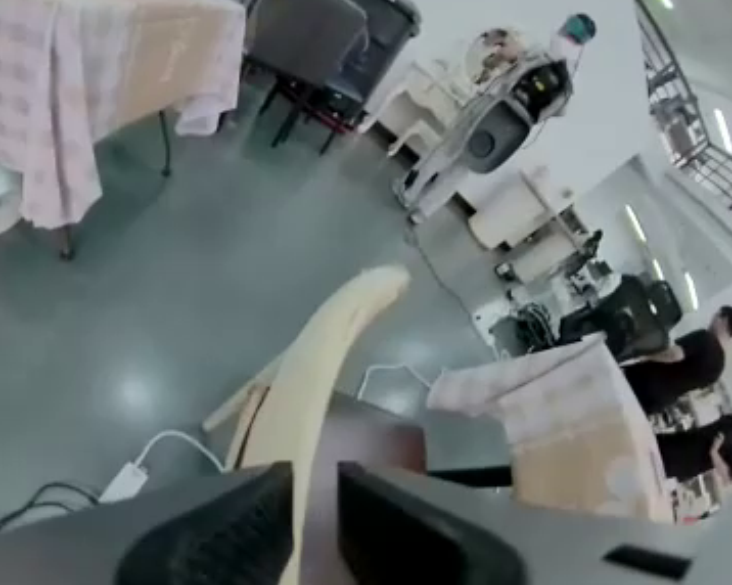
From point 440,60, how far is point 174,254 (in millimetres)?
2745

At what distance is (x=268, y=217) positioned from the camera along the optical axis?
1.220 meters

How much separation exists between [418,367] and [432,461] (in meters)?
0.402

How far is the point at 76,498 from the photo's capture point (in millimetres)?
379

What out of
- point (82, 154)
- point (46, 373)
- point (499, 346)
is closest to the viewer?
point (82, 154)

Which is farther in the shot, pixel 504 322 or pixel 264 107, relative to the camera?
pixel 504 322

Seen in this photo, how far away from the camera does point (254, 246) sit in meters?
1.083

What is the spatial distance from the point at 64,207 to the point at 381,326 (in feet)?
3.797

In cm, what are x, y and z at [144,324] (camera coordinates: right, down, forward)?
(-57.7, 7.8, 67.8)

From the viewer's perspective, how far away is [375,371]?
3.790 feet

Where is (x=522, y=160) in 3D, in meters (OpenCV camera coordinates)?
(1.588, -1.320, 2.906)

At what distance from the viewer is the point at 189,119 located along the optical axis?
86.8 cm

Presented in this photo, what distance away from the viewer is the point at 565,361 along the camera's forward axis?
0.592 metres

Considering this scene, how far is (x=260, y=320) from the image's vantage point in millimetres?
932

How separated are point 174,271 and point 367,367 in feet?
2.459

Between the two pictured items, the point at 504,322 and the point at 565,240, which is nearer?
the point at 504,322

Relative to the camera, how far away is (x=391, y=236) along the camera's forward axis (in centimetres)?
182.6

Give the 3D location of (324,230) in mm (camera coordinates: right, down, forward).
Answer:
(-192, -294, 1423)

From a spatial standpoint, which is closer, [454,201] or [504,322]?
[504,322]

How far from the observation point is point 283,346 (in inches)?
36.86

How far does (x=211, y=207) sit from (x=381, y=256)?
2.902 ft

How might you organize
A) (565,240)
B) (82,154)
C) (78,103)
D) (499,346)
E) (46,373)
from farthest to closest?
(565,240) > (499,346) > (46,373) > (82,154) > (78,103)

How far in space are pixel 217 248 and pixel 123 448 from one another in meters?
0.685
